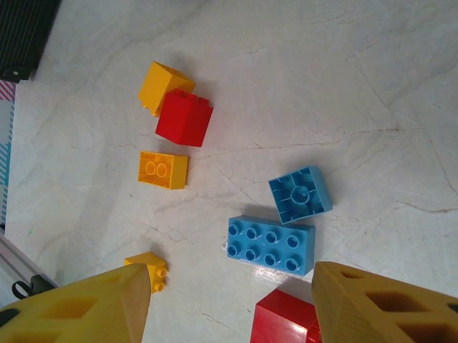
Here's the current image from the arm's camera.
To get my fingers lined up with the red lego at column 187, row 112, which way and how far do I move sideways? (in centimeters)
left by 3.4
Could you tell me how far to the left or right the yellow lego at column 164, row 171 is from the fingers? (in centimeters)
left by 5.9
Is the long blue lego at column 261, row 242 still farther away than 20 cm along the line the tool tip is pointing? Reply YES or NO.
NO
How much does the wrist need to advance for the fingertips to be even with the yellow lego at column 164, row 171? (in centimeters) Number only.
16.8
What's the approach-axis offset to the red lego at column 187, row 112 from the fingertips? (in centimeters) Number only.
16.3
Lateral offset, tool tip to the long blue lego at column 261, row 242? (in centimeters)
right by 2.4
To line the tool tip up with the red lego at column 187, row 112, do you move up or down in the image?
up
